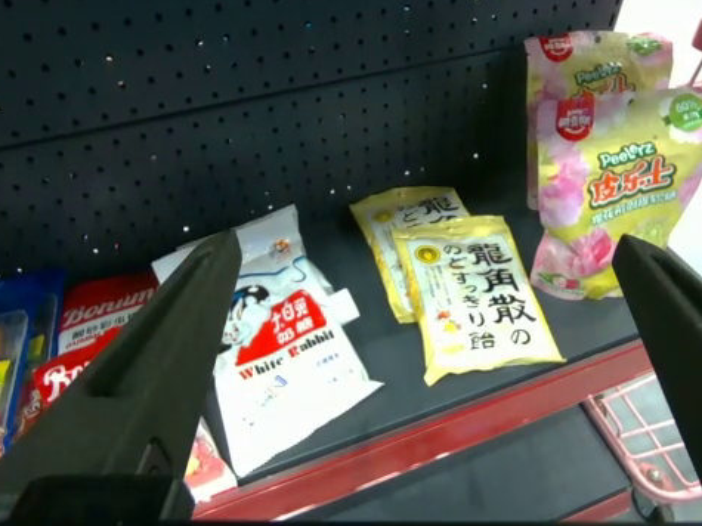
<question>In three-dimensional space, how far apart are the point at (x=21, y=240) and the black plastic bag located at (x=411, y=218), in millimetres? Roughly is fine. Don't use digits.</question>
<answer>No black plastic bag in view.</answer>
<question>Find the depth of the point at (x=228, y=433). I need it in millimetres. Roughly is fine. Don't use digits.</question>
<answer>Four hundred fourteen millimetres.</answer>
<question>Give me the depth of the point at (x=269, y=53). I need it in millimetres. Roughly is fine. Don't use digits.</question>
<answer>Four hundred sixty-five millimetres.</answer>
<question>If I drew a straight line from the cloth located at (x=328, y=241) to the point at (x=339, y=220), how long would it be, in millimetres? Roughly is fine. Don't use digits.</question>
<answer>Not found.</answer>
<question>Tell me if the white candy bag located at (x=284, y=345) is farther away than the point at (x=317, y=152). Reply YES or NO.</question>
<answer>NO.</answer>
